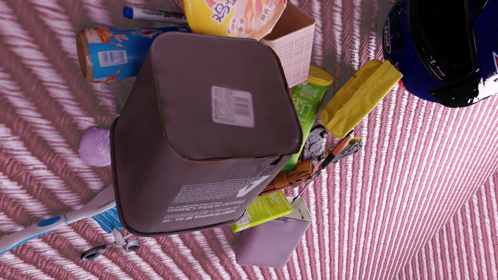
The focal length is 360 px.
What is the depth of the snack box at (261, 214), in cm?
81.5
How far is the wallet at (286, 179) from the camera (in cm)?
77.4
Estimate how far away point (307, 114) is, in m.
0.68
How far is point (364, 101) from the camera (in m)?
0.69
